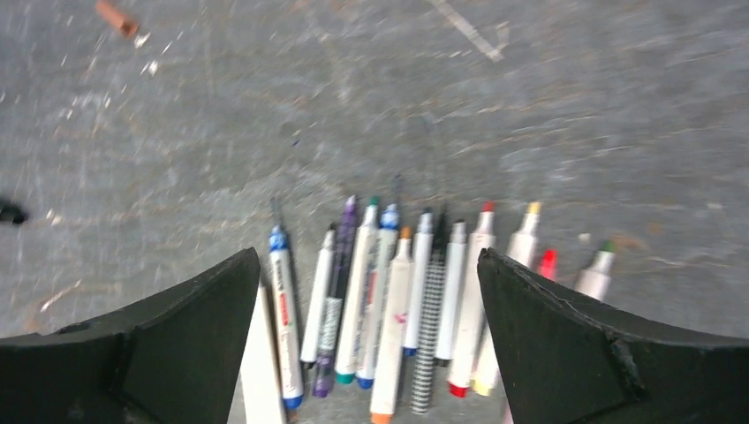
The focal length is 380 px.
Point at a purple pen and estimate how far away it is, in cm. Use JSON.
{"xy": [347, 229], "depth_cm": 23.8}
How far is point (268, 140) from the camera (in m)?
0.254
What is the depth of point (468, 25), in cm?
24.6
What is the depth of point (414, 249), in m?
0.227
